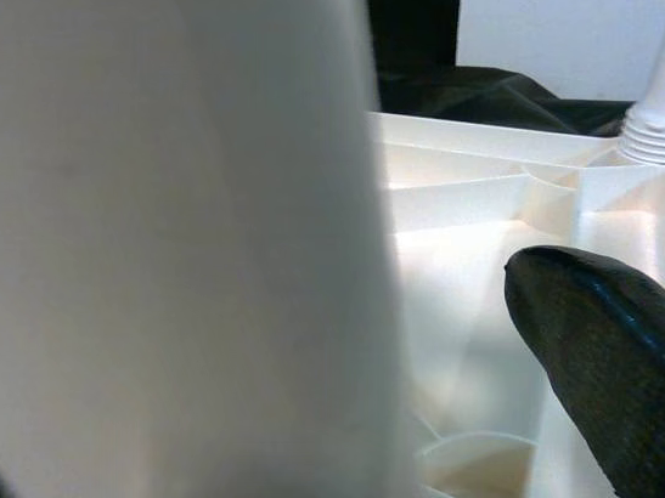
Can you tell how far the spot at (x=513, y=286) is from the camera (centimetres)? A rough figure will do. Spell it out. Ten centimetres
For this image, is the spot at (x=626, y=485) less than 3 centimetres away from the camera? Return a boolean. False
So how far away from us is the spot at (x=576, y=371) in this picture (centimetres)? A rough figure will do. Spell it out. Eight centimetres
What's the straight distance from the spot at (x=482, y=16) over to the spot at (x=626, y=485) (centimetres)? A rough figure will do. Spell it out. Fifty-two centimetres
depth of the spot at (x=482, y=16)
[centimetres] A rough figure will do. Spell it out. Fifty centimetres
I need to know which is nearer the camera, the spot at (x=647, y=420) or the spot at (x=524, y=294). The spot at (x=647, y=420)
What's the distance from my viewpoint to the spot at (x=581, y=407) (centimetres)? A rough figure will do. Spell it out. Eight centimetres
